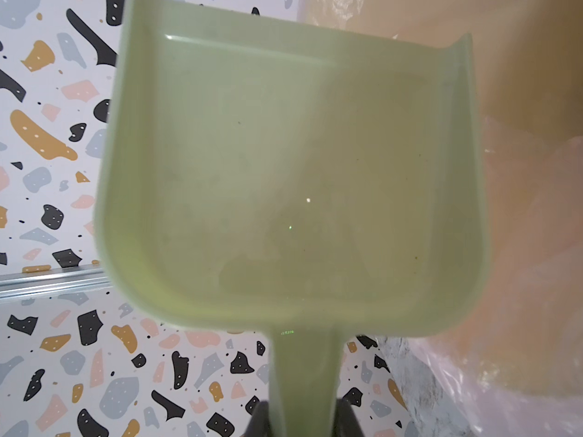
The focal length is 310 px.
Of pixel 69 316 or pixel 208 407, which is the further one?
pixel 69 316

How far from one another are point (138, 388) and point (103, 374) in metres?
0.06

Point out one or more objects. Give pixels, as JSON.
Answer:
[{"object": "liner", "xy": [582, 239]}]

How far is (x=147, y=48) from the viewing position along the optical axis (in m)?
0.12

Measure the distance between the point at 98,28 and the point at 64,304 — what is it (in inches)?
16.98

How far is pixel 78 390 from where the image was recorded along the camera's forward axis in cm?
48.3

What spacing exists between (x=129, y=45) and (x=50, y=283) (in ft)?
1.96

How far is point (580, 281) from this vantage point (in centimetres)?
7.9

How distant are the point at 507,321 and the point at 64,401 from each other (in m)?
0.61

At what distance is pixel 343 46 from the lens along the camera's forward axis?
0.13m

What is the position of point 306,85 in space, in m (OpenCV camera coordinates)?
(0.006, -0.048, 0.126)

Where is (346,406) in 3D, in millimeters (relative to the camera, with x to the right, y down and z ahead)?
(14, 46, 77)

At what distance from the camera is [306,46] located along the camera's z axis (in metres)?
0.13

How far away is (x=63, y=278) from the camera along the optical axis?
1.829ft

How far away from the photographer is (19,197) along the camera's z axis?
45.2 centimetres

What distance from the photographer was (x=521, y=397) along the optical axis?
82mm

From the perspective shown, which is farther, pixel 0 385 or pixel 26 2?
pixel 0 385

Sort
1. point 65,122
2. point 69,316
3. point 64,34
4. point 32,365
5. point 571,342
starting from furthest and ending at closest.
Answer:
point 69,316
point 32,365
point 65,122
point 64,34
point 571,342
